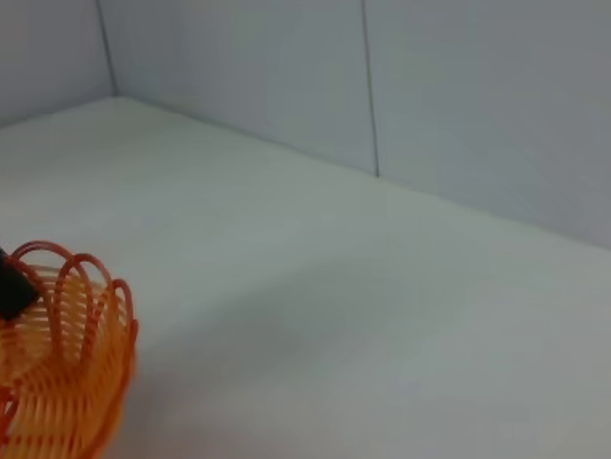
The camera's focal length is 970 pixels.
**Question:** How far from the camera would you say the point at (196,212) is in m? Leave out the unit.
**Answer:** 0.670

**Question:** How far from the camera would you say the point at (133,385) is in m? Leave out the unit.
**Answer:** 0.480

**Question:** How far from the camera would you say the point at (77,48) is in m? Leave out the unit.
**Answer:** 0.929

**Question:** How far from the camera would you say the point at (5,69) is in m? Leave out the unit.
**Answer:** 0.891

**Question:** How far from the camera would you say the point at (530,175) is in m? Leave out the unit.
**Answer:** 0.576

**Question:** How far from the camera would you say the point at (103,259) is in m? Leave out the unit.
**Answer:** 0.618

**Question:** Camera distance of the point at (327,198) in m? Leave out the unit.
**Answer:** 0.668

